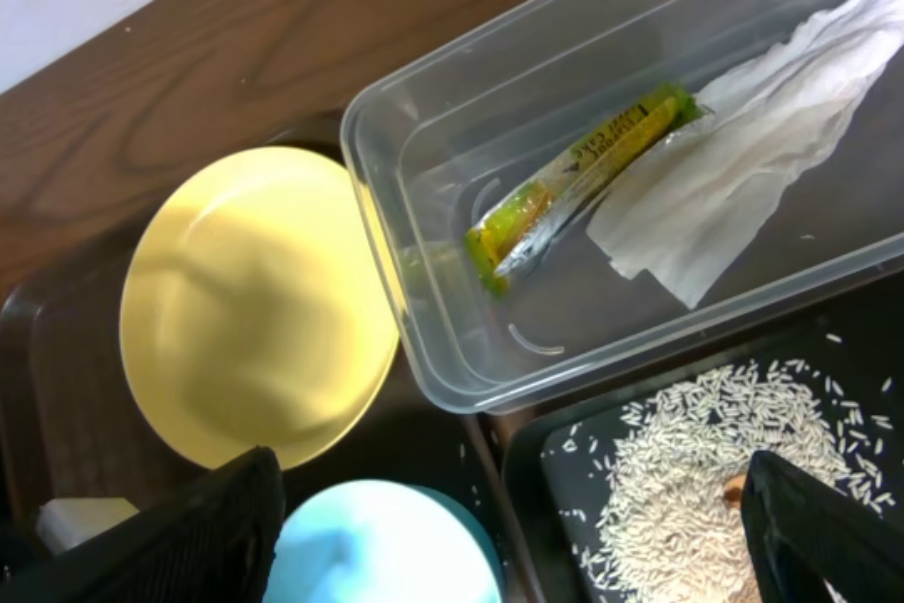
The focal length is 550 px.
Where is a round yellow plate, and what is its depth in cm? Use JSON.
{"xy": [260, 335], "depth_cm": 32.2}
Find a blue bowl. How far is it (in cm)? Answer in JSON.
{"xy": [345, 546], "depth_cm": 25.9}
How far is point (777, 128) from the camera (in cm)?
25.1
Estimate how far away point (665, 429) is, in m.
0.260
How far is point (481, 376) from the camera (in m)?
0.227
